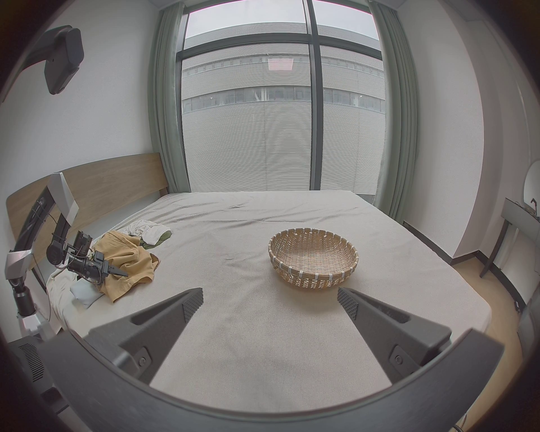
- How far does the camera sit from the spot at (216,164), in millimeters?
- Somewhere near 1428 millimeters.
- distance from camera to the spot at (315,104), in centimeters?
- About 108.7 centimeters from the camera.
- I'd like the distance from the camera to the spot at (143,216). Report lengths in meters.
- The spot at (143,216) sits about 0.870 meters away.
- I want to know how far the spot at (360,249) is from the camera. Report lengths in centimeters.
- The camera is 51.7 centimeters from the spot at (360,249).
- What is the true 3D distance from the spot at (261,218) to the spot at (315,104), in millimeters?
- About 1157 millimeters.
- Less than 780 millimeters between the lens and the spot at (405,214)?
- No.
